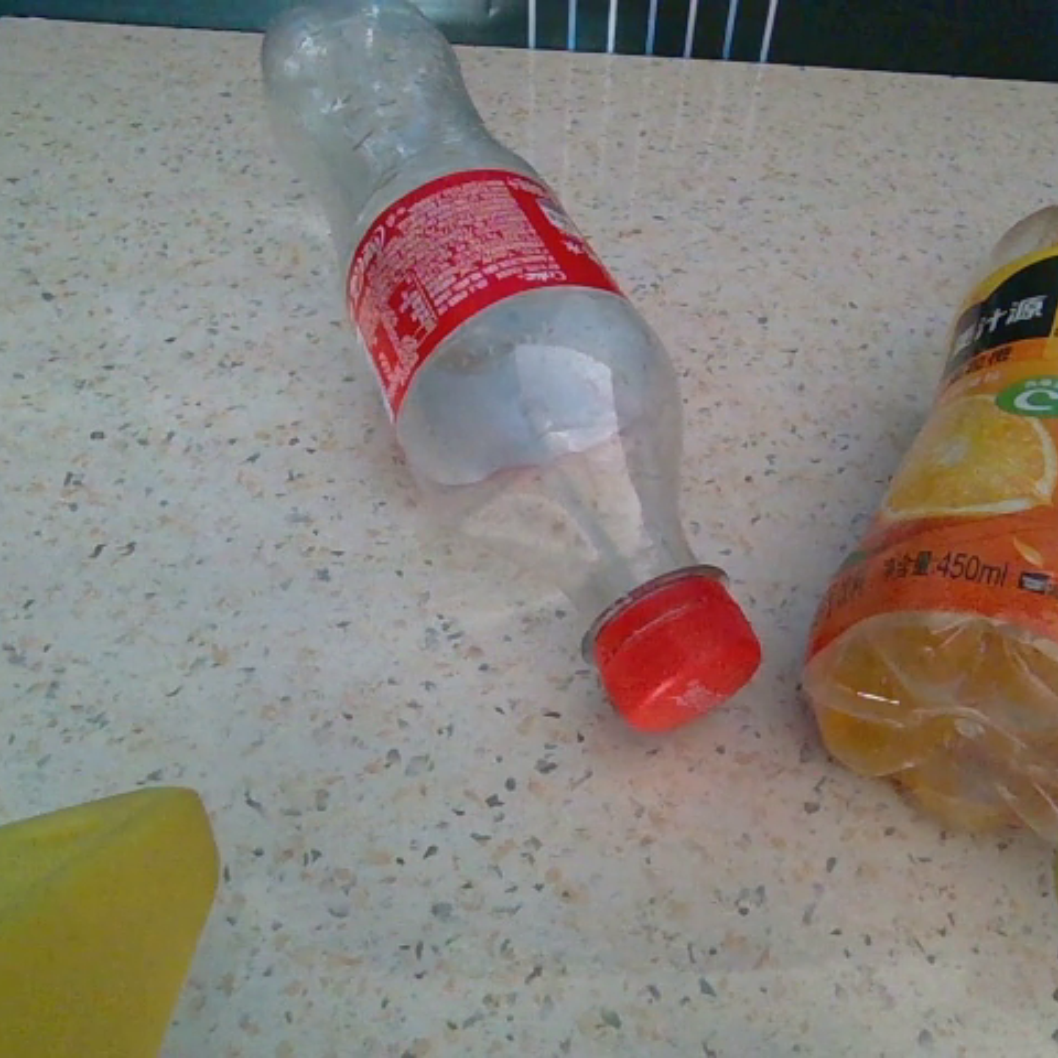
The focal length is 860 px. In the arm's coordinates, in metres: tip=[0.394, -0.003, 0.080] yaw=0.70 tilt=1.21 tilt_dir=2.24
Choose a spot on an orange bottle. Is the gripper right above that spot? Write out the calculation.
Orange bottle: at (1003, 662)
Spot straight below the gripper: (589, 1003)
Offset right in the image ≈ 0.059 m
Offset up in the image ≈ 0.038 m
Image right, in the arm's axes = (cos(yaw), sin(yaw)) = (cos(0.70), sin(0.70)) = (0.765, 0.644)
Image up, in the arm's axes = (-sin(yaw), cos(yaw)) = (-0.644, 0.765)
Move = offset right × image right + offset up × image up = 0.059 × (0.765, 0.644) + 0.038 × (-0.644, 0.765) = (0.021, 0.067) m
Target = tip + move = (0.394, -0.003) + (0.021, 0.067) = (0.415, 0.064) m
Length of the move = √(0.021² + 0.067²) = 0.070 m
Lined up (within 0.02 m)? 0.070 ≥ 0.02, so no
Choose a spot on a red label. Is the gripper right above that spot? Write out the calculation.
Red label: at (479, 236)
Spot straight below the gripper: (589, 1003)
Offset right in the image ≈ -0.034 m
Offset up in the image ≈ 0.135 m
Image right, in the arm's axes = (cos(yaw), sin(yaw)) = (cos(0.70), sin(0.70)) = (0.765, 0.644)
Image up, in the arm's axes = (-sin(yaw), cos(yaw)) = (-0.644, 0.765)
Move = offset right × image right + offset up × image up = -0.034 × (0.765, 0.644) + 0.135 × (-0.644, 0.765) = (-0.113, 0.081) m
Target = tip + move = (0.394, -0.003) + (-0.113, 0.081) = (0.281, 0.078) m
Length of the move = √((-0.113)² + 0.081²) = 0.139 m
Lined up (within 0.02 m)? 0.139 ≥ 0.02, so no
